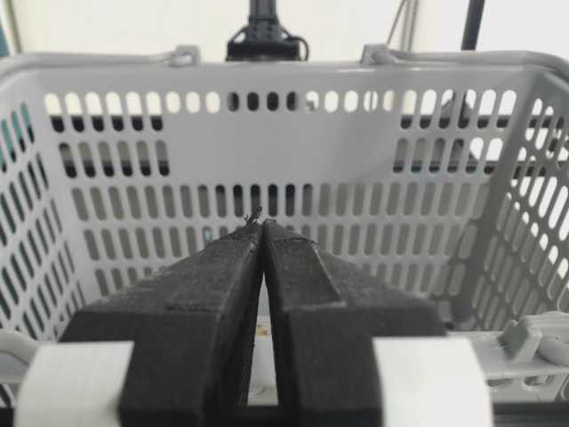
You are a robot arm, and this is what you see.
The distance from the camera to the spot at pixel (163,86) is 16.2 inches.
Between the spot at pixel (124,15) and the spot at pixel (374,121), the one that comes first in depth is the spot at pixel (374,121).
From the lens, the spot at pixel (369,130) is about 17.6 inches away.
